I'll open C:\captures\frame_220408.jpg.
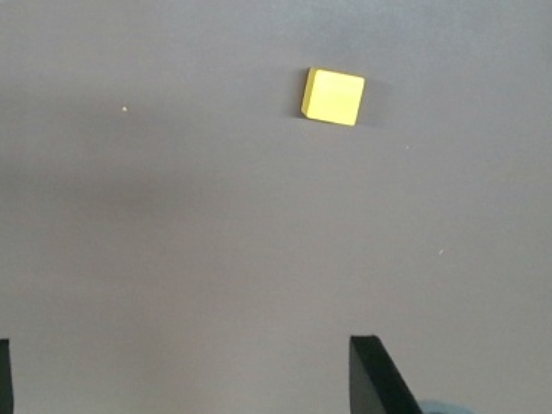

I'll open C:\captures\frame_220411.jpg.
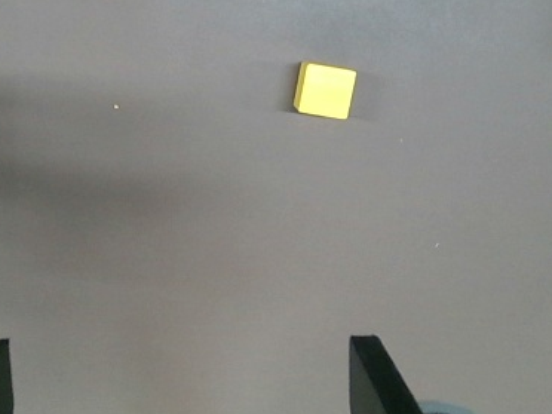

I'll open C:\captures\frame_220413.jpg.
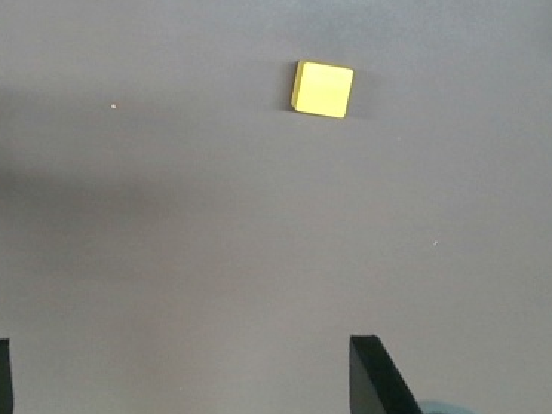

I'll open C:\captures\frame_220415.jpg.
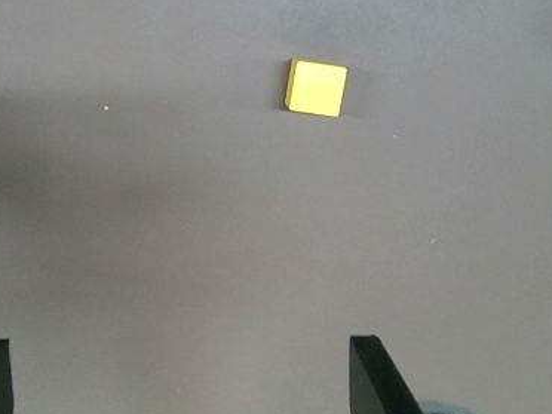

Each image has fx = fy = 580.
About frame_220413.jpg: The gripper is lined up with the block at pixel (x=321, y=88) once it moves 0.12 metres right and 0.06 metres up.
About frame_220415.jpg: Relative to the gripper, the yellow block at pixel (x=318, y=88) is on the right.
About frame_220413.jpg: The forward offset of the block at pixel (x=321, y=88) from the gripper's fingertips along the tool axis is 0.42 metres.
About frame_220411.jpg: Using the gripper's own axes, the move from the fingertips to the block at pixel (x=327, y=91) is 0.12 metres right, 0.06 metres up and 0.42 metres forward.
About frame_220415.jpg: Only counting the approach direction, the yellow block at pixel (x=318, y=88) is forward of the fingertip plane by 0.41 metres.
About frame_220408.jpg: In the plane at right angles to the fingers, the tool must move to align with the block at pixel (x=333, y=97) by 0.13 metres right and 0.05 metres up.
